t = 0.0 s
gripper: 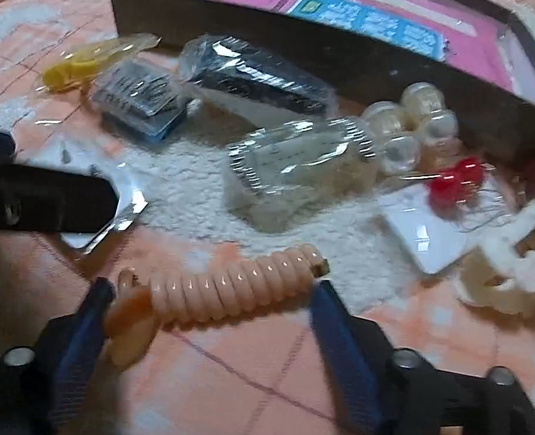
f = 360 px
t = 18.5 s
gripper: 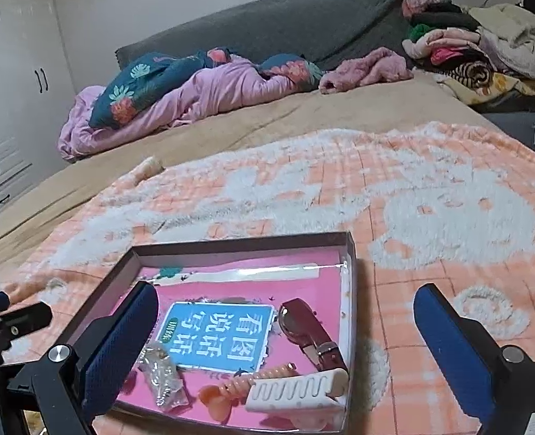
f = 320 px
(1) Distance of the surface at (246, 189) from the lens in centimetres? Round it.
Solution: 60 cm
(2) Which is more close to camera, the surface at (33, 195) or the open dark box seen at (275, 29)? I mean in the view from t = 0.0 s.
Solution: The surface at (33, 195)
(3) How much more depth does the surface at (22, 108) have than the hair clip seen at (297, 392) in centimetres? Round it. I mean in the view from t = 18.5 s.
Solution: 172 cm
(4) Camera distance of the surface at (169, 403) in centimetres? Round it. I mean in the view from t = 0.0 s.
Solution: 10 cm
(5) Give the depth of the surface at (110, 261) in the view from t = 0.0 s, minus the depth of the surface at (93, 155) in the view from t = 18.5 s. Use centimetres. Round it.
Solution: -140 cm
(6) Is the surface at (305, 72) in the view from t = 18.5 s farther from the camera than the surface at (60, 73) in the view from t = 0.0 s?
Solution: Yes
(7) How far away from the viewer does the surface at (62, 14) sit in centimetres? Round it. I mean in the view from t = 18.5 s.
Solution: 208 cm
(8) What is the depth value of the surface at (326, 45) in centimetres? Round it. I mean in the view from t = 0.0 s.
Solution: 16 cm
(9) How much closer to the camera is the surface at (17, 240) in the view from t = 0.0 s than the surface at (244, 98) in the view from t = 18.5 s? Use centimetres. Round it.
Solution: 129 cm
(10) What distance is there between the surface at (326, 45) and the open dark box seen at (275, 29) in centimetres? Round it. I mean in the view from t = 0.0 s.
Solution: 3 cm
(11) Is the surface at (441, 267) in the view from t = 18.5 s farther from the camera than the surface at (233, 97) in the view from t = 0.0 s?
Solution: Yes
